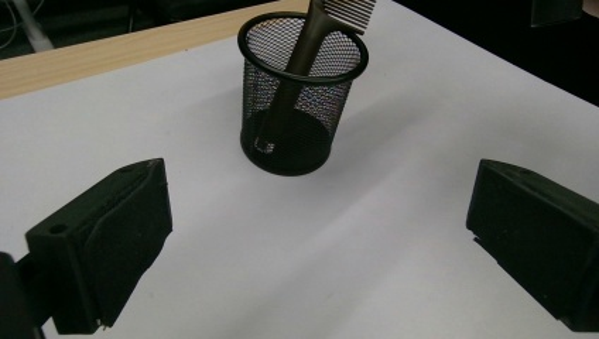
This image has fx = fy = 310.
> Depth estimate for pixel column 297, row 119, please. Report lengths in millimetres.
215 mm
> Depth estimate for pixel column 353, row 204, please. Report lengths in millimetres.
254 mm
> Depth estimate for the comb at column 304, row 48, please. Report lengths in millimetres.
230 mm
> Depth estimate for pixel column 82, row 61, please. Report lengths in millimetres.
346 mm
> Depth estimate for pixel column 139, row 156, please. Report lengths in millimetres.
251 mm
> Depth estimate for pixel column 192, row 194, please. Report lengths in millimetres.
237 mm
